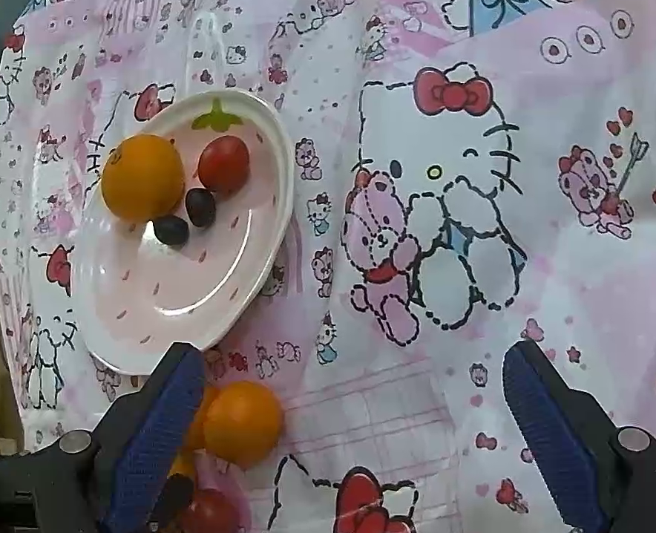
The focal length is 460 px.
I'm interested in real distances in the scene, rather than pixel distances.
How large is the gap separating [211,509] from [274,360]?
0.298 ft

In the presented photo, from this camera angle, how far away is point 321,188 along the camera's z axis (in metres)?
0.257

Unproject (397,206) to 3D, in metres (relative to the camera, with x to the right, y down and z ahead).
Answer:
(0.032, -0.028, 0.211)

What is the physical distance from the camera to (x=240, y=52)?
0.315 m

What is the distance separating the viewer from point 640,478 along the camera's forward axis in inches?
2.30

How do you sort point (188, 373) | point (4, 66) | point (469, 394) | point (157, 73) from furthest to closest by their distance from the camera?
point (4, 66) → point (157, 73) → point (469, 394) → point (188, 373)

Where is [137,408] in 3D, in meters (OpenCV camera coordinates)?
(-0.040, 0.030, 0.088)

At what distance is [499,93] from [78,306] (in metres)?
0.305

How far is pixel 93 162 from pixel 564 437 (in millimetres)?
405

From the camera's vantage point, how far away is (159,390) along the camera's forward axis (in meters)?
0.094

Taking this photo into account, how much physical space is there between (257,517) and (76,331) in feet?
0.676

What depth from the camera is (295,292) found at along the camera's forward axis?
243 millimetres

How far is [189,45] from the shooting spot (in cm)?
34.4

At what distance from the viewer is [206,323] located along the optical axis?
0.262 meters

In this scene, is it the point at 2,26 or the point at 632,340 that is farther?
the point at 2,26

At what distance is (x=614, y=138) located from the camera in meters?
0.182

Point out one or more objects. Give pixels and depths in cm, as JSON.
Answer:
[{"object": "pink Hello Kitty cloth", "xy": [594, 105], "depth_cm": 18.7}, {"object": "plate", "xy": [193, 283], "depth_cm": 28.6}]

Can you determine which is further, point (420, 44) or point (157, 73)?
point (157, 73)
